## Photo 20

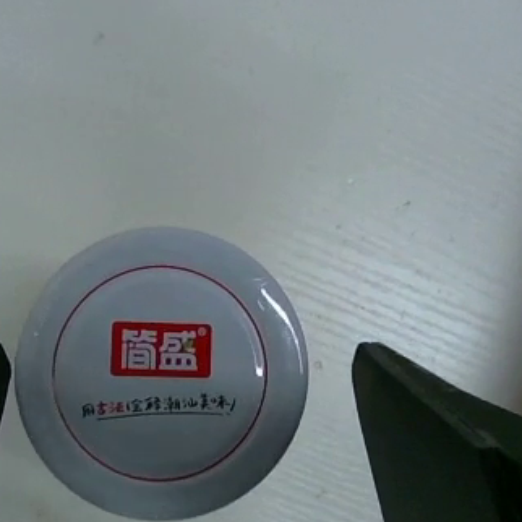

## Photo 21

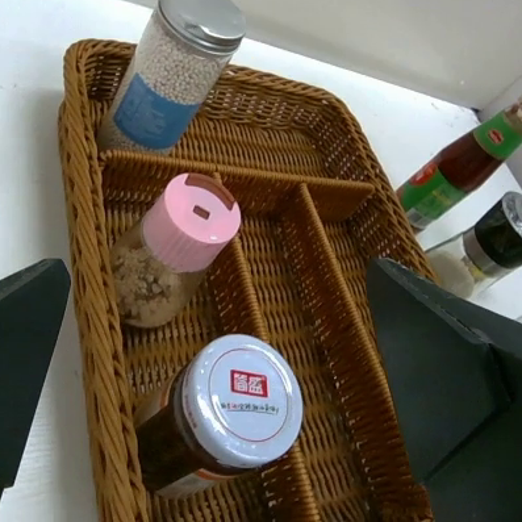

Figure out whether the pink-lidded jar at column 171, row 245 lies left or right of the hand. Going by the photo, left.
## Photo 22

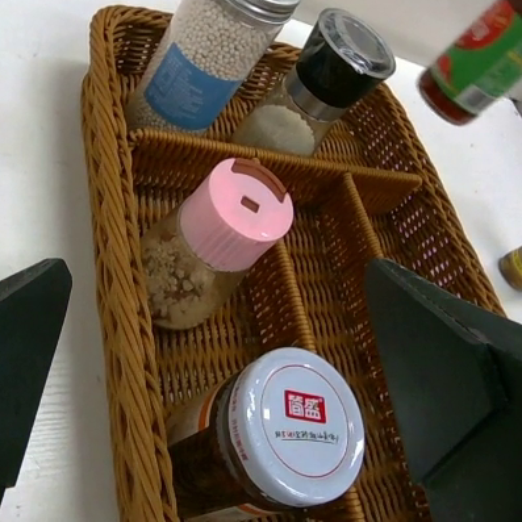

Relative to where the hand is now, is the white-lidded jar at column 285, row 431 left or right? Should be right.
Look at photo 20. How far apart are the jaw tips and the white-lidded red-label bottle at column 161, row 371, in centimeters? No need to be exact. The white-lidded red-label bottle at column 161, row 371 is 2 cm away.
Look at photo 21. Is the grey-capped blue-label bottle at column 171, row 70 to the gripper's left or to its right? Left, that's it.
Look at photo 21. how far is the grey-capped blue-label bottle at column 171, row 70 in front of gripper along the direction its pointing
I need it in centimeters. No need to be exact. About 20 cm along the axis.
